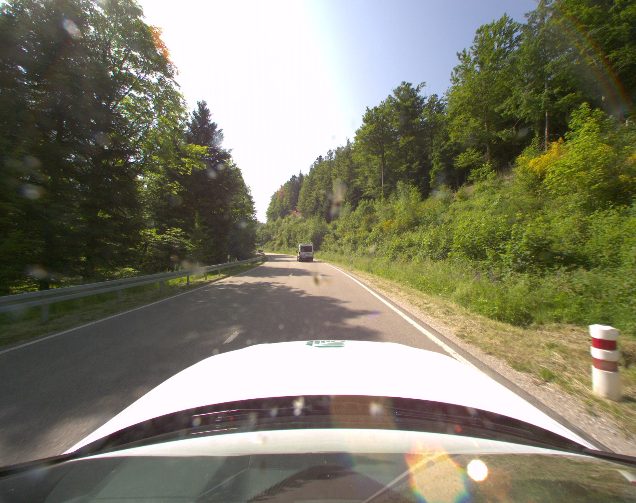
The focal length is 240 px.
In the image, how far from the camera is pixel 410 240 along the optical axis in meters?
20.8

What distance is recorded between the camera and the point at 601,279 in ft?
20.9

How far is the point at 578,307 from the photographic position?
5.25 metres

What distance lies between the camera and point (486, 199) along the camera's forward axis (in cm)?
2318

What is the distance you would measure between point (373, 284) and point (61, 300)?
9.95 metres

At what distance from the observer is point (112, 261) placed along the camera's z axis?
12.2 meters

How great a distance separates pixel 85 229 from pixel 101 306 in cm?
809

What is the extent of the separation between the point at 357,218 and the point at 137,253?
114ft

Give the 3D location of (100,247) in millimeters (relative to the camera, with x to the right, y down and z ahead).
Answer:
(-11165, -107, 11999)

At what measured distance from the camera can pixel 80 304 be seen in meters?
7.89

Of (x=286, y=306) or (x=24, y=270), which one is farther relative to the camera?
(x=24, y=270)

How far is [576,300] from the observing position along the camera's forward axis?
5377 millimetres

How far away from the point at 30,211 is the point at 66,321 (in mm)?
7556

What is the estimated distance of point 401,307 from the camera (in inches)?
255

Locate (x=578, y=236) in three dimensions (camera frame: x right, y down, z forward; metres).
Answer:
(9.68, -0.52, 9.00)

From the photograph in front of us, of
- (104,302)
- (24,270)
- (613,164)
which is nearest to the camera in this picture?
(104,302)

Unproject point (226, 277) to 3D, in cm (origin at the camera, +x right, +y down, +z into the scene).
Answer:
(-598, 169, 1483)

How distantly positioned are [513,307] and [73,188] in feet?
63.1

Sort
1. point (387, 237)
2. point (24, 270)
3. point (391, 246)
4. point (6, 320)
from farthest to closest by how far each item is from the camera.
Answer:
point (387, 237) → point (391, 246) → point (24, 270) → point (6, 320)

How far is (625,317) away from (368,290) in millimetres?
6069

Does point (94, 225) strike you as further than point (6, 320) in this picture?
Yes

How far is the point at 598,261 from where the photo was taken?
6.59 metres

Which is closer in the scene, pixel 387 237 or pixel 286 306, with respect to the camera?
pixel 286 306
